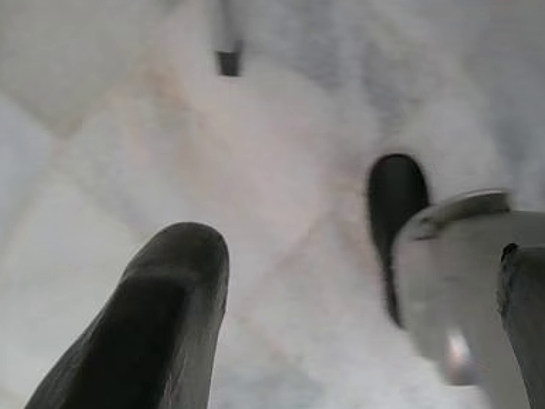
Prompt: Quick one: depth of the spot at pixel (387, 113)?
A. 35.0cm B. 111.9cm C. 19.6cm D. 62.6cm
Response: D.

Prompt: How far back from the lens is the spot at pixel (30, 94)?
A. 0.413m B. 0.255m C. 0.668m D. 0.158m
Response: C.

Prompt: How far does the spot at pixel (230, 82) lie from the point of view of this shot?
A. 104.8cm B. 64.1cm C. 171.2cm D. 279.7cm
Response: B.

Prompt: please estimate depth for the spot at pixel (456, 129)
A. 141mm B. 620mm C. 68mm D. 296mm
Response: B.

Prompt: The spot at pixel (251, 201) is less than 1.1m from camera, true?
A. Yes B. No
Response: A.

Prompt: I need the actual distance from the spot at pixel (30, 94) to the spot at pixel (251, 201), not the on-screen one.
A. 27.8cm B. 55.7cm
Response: A.

